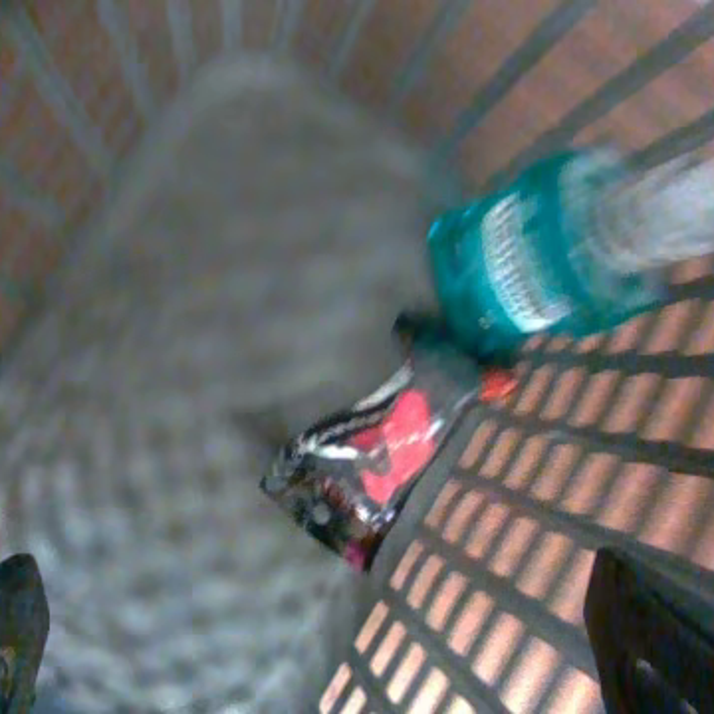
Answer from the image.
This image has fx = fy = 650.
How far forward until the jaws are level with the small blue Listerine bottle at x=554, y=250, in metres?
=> 0.161
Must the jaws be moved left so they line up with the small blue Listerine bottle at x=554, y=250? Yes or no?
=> no
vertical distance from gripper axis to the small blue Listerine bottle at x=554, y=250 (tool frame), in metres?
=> up: 0.003
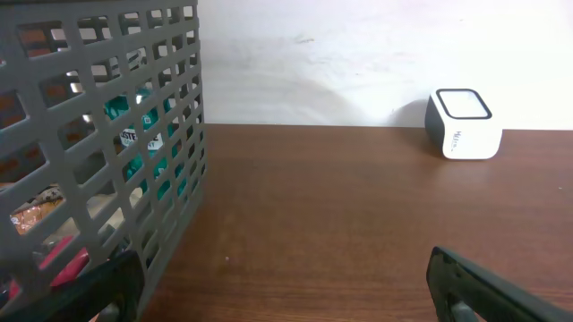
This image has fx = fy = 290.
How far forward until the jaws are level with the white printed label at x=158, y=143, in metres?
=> 0.149
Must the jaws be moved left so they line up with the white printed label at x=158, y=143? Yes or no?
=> yes
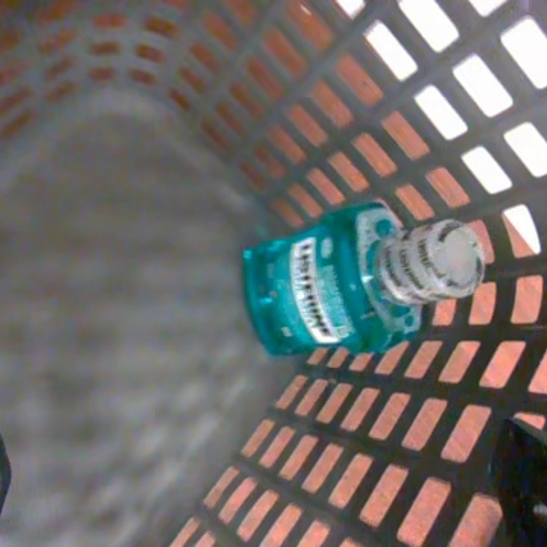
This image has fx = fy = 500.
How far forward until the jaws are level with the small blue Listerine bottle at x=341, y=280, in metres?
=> 0.138
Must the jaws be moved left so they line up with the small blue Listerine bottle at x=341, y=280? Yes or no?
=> no
